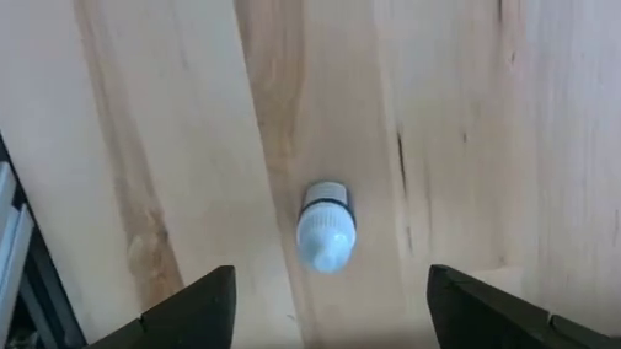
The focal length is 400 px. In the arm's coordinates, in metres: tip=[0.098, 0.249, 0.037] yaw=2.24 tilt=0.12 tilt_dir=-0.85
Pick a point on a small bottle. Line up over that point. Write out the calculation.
Small bottle: at (325, 226)
Going straight down, the gripper lands at: (345, 229)
Offset right in the picture ≈ -0.005 m
Offset up in the picture ≈ 0.014 m
Picture right, in the arm's axes = (cos(yaw), sin(yaw)) = (cos(2.24), sin(2.24)) = (-0.620, 0.784)
Picture up, in the arm's axes = (-sin(yaw), cos(yaw)) = (-0.784, -0.620)
Move = offset right × picture right + offset up × picture up = -0.005 × (-0.620, 0.784) + 0.014 × (-0.784, -0.620) = (-0.008, -0.013) m
New position = tip + move = (0.098, 0.249) + (-0.008, -0.013) = (0.090, 0.236) m
Distance to move = √((-0.008)² + (-0.013)²) = 0.015 m
Lined up before moving (within 0.02 m)? 0.015 < 0.02, so yes
